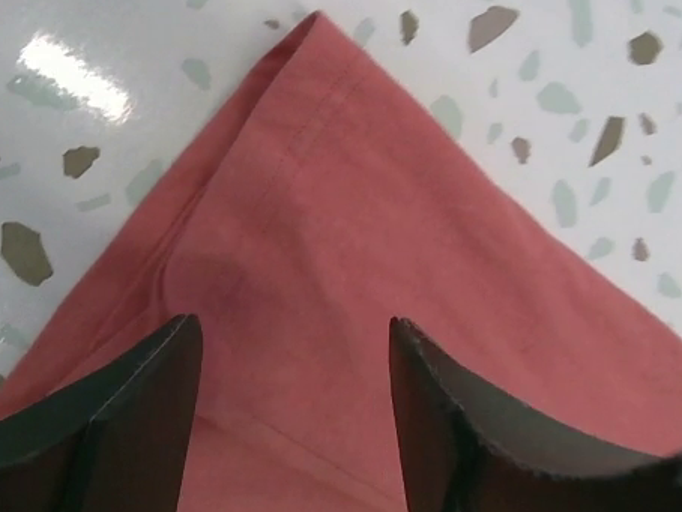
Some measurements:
### Which one is more in the foreground, the surface at x=571, y=319 or the surface at x=32, y=392?
surface at x=32, y=392

### Which one is more in the foreground, the surface at x=38, y=236 or the surface at x=141, y=352?
surface at x=141, y=352

### Estimate the real-world distance between the surface at x=224, y=200 and the surface at x=38, y=236. I need it in metres.
0.058

### what depth is the surface at x=50, y=3 at
I need it in metres.
0.173

### camera to the surface at x=168, y=93 distance pls
I need it in metres.
0.188

